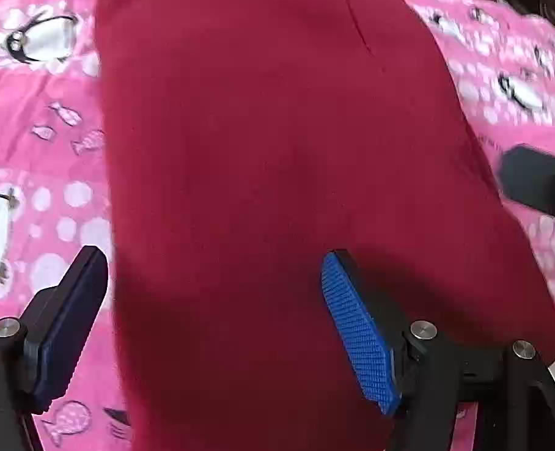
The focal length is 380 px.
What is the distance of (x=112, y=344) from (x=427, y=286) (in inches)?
4.67

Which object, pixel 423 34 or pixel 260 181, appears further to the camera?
pixel 423 34

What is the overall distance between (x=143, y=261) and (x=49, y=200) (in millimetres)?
78

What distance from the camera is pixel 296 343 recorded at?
0.364ft

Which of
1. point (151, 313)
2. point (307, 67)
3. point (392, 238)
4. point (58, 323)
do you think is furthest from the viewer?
point (307, 67)

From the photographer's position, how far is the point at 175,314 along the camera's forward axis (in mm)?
107

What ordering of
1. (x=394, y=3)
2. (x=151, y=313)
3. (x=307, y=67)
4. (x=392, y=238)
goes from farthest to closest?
(x=394, y=3), (x=307, y=67), (x=392, y=238), (x=151, y=313)

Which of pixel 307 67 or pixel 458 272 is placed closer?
pixel 458 272

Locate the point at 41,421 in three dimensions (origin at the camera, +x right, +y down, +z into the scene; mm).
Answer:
(-83, 80, 109)

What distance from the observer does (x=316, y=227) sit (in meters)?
0.127

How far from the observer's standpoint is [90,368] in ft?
0.418

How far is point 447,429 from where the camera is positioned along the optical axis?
5.4 cm

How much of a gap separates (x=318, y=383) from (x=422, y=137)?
104 mm

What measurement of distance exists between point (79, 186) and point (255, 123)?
9.3 centimetres

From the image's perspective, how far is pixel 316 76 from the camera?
153 millimetres

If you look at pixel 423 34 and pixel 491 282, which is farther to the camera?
pixel 423 34

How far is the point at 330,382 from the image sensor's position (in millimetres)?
110

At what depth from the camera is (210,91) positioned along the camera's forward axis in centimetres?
14.0

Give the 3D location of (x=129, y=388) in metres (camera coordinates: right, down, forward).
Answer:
(-0.042, 0.051, 0.100)

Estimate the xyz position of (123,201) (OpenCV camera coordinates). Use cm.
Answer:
(-5.2, -0.7, 12.1)

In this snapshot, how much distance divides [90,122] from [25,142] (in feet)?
0.126

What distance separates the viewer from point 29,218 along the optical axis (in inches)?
5.70

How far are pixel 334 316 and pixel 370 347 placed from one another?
25 mm
